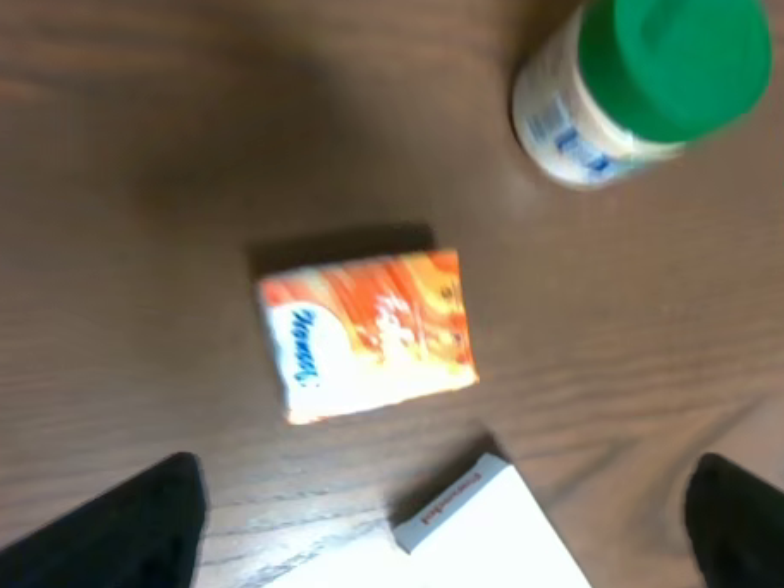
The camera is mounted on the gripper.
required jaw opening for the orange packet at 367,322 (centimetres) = 7
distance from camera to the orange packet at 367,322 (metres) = 0.20
